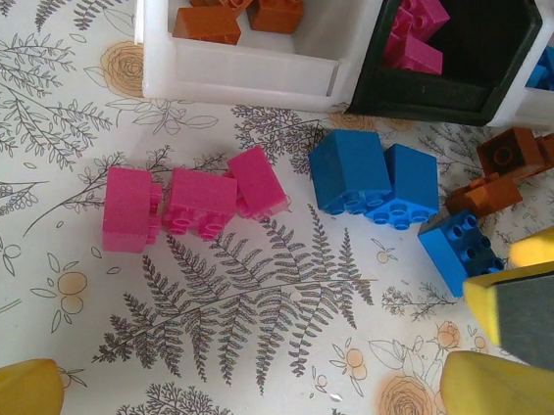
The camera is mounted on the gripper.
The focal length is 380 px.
Query: how far left right up down to get on the pink lego at column 132, row 225
(in centimeters) Digits only. Count left and up as positive.
Result: [+5.0, +0.3]
Query: Measure how far the white container at column 306, row 70 is from the gripper's fingertips. (in centimeters) Digits only.
Result: 17.5
Query: how much distance between gripper fingers and the black container at column 485, row 41
(in centimeters) Digits only.
Result: 28.9
Query: fingertips to the pink lego at column 132, row 225, forward component along the gripper's axis only (centimeters)? Digits only.
Result: 8.1
Query: How far away is the blue lego at column 459, row 250 from the hand's fingertips (centimeters)? Digits only.
Result: 20.0
